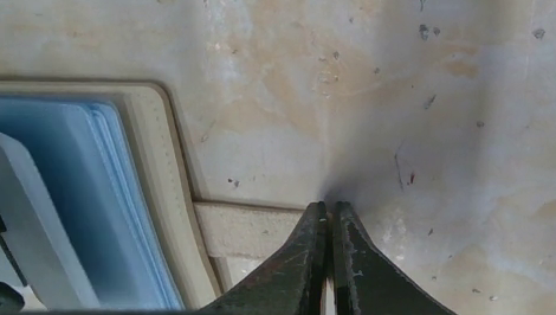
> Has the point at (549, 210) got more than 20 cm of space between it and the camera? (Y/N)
N
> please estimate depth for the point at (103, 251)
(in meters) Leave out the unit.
0.185
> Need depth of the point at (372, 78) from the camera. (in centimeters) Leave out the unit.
12.4
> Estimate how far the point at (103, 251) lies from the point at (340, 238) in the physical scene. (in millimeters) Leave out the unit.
103
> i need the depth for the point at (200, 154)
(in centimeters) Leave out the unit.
15.8
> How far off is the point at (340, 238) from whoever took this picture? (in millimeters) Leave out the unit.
113
